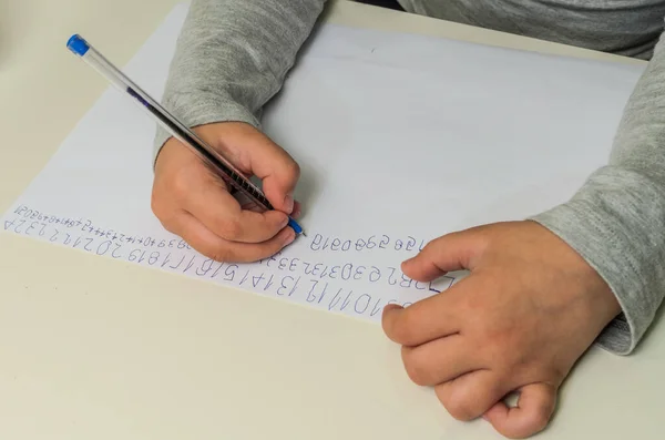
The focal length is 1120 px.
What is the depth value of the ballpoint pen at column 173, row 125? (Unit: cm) 48.7 cm.
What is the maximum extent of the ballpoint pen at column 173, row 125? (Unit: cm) 13.3 cm.
